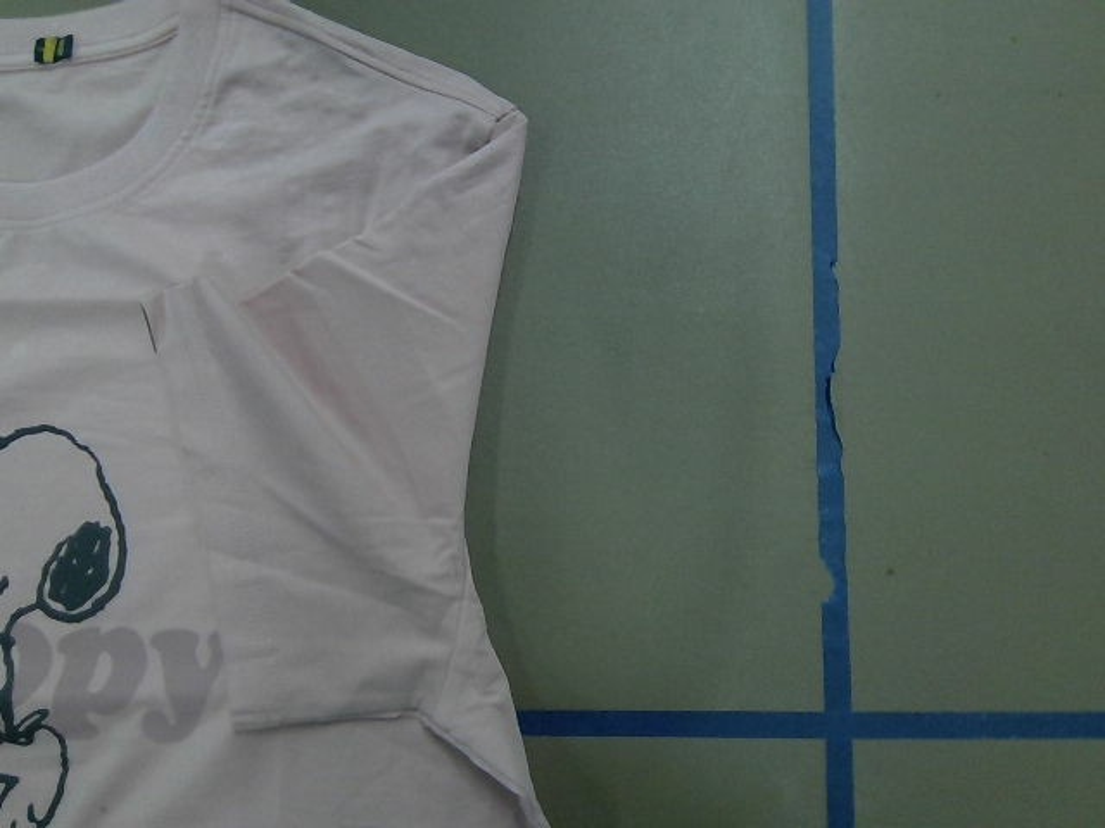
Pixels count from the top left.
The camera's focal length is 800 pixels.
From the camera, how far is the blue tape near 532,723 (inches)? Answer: 12.0 inches
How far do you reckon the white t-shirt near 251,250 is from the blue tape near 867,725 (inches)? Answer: 11.9 inches
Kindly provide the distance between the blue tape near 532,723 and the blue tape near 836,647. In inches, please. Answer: 4.7 inches
